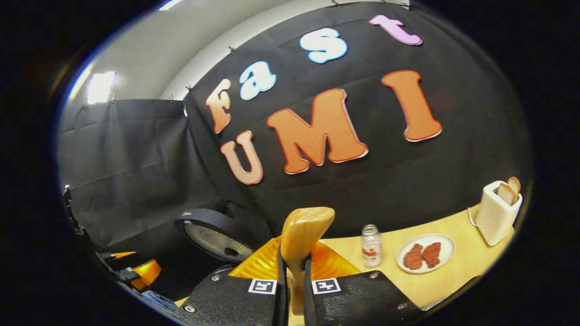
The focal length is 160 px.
Give me the depth of pixel (370, 68). In centimeters, please. A rough figure will do. 48
How far off is pixel (320, 110) from pixel (235, 230) in centimeters? A rough figure will do. 56
Let me check the distance from pixel (248, 96) to the point at (301, 236). In centimeters, please. A rough figure will do. 86
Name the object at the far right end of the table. It is a white toaster with bread sticking out of the top.
Pixel (235, 230) further away than the point at (301, 236)? yes
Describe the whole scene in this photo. A fisheye view shows a gripper with orange fingers holding a wooden object above a light wood table. On the table are a small jar or can, a white plate of reddish-brown food and a white toaster with bread in it. Behind it, a black curtain carries large colorful letters reading "Fast UMI".
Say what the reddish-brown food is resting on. A white plate.
